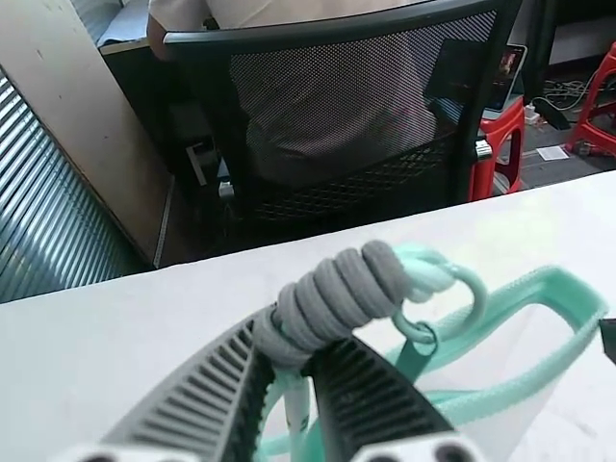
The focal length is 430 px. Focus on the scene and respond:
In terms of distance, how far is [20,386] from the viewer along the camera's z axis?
454 mm

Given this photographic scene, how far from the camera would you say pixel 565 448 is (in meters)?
0.32

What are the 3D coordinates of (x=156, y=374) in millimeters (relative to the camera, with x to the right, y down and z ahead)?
(-152, 143, 434)

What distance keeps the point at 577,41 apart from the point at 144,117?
2.20 meters

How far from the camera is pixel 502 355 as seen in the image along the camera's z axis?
0.39 m

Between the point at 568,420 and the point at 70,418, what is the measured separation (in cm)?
43.3

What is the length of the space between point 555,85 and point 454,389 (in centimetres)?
249.9

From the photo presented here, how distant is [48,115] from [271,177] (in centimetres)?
61.0

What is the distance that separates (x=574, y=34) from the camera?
2243 mm

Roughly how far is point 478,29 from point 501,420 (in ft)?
1.91

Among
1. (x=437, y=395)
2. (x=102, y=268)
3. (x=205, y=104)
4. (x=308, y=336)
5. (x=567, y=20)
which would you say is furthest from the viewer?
(x=567, y=20)

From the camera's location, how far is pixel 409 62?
27.42 inches

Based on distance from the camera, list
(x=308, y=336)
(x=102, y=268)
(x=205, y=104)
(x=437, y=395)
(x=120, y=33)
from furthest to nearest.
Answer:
(x=120, y=33), (x=102, y=268), (x=205, y=104), (x=437, y=395), (x=308, y=336)

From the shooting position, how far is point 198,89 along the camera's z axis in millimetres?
669

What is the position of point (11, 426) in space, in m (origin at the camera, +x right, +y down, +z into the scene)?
(-0.288, 0.189, 0.416)

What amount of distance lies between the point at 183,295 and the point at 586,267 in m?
0.44

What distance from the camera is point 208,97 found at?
68.2cm

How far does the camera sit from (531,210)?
52.6cm

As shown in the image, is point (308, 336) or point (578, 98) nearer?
point (308, 336)

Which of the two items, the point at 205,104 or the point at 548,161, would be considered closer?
the point at 205,104

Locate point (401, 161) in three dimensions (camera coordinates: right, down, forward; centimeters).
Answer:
(17.9, -13.5, 84.2)

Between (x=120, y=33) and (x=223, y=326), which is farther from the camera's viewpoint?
(x=120, y=33)

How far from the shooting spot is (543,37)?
81.68 inches
